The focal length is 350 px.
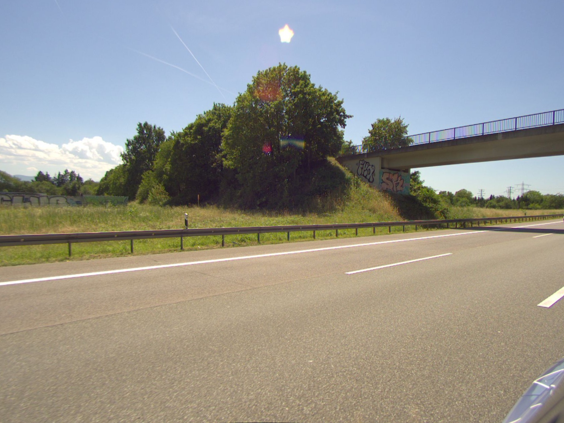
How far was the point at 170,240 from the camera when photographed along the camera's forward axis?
15403mm

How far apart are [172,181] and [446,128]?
41174 mm

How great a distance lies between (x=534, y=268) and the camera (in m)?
8.99

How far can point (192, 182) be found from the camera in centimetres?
5982

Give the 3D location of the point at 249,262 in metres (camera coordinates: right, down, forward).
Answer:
(-0.94, 1.38, 9.88)

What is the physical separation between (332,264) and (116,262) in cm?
609

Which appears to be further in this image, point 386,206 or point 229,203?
point 229,203

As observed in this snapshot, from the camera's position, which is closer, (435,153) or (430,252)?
(430,252)

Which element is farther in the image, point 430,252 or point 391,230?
point 391,230

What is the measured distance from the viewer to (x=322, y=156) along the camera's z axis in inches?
1723

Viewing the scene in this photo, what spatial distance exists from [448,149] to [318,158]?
14698mm

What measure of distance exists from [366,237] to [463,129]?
19.0 meters

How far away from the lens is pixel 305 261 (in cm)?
1008

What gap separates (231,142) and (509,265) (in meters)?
34.2

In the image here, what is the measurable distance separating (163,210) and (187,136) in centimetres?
2835

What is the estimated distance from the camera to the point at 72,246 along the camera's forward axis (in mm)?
12952

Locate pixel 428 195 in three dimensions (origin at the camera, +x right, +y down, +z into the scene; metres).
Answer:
(16.93, -1.84, 41.48)

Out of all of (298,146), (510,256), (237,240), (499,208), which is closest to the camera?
(510,256)

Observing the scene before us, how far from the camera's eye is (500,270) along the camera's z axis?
8.73 m

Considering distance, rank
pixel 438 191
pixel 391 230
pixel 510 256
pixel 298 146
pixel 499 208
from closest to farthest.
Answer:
pixel 510 256, pixel 391 230, pixel 298 146, pixel 438 191, pixel 499 208

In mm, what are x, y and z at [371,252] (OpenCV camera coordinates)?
(3056, 1352, 12279)

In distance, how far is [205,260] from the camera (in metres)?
10.7

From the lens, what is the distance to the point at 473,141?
3113cm
